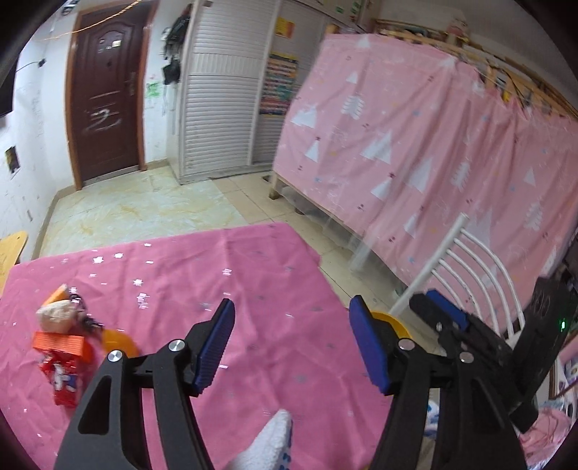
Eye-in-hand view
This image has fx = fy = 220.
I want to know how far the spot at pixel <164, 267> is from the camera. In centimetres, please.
26.5
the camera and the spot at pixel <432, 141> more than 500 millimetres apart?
yes
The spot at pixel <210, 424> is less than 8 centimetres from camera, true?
no
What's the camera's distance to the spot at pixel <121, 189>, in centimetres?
165.4
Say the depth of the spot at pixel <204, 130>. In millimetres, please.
1669
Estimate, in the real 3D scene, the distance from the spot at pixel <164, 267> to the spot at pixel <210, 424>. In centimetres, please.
20.6
